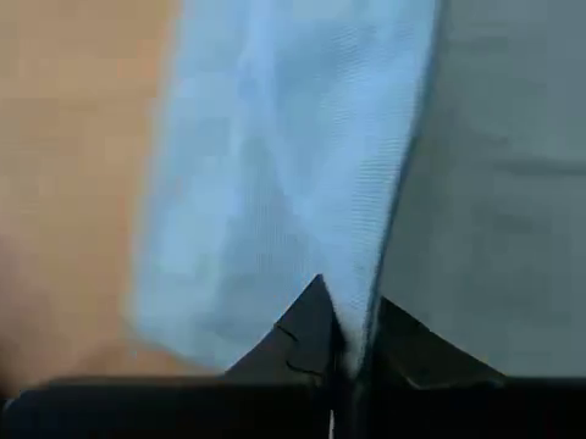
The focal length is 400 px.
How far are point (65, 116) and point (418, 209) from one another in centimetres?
19.4

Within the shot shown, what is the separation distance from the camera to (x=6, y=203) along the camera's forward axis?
0.213 meters

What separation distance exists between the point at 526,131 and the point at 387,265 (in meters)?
0.101

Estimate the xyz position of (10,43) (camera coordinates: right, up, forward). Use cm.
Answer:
(-15.3, 9.6, 21.4)

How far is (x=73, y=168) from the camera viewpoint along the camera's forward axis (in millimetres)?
212

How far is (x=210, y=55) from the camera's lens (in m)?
0.204

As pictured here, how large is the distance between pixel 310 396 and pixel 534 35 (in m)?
0.235

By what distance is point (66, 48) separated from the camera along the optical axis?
0.213 m

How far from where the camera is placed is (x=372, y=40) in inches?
5.14

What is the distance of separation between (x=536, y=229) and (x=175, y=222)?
18.7 cm

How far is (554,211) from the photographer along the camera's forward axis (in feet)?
0.665

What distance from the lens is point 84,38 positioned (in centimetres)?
21.3

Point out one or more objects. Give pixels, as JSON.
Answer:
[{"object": "teal napkin", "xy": [305, 159]}]

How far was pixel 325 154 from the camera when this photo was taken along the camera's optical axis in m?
0.135

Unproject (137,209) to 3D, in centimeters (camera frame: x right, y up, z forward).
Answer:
(-8.2, 0.5, 20.9)
